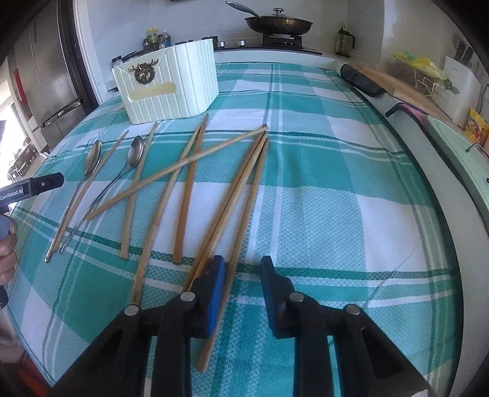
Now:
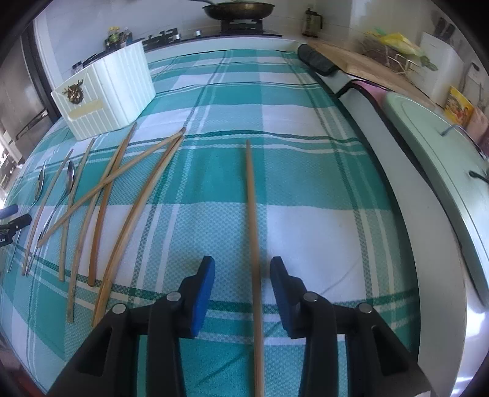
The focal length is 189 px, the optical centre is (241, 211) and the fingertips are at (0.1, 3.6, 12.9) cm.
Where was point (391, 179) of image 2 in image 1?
[434, 185]
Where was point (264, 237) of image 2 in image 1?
[359, 217]
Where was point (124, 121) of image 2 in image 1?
[195, 110]
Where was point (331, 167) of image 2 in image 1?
[391, 171]
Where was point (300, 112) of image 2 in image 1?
[358, 126]
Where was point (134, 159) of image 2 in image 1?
[219, 144]
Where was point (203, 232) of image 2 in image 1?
[310, 211]
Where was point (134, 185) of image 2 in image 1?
[226, 166]
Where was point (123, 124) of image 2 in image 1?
[193, 113]
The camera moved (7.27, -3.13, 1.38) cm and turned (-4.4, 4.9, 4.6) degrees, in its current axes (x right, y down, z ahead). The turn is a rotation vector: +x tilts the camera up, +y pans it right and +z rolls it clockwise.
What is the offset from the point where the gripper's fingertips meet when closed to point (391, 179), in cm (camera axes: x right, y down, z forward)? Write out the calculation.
Match in image 1: (434, 185)
Lens distortion: too large to triangulate
Depth ≈ 13.5 cm
Right of the camera ≈ 14.3 cm
Down from the camera ≈ -3.1 cm
From the fingertips = (right, down, depth) - fingertips = (14.3, -3.1, 13.5) - (0.1, 3.6, 12.9) = (14.2, -6.7, 0.6) cm
Between the fingers? no
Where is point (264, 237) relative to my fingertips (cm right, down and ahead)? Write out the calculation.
Match in image 1: (359, 217)
Lens distortion: too large to triangulate
Depth ≈ 13.5 cm
Right of the camera = (x - centre x) × depth / focal length = (264 - 241) × 13.5 / 189 = 1.6 cm
Down from the camera = (y - centre y) × depth / focal length = (237 - 211) × 13.5 / 189 = 1.9 cm
From the fingertips = (right, down, depth) - fingertips = (1.6, 1.9, 13.5) - (0.1, 3.6, 12.9) = (1.5, -1.7, 0.6) cm
Between the fingers? maybe
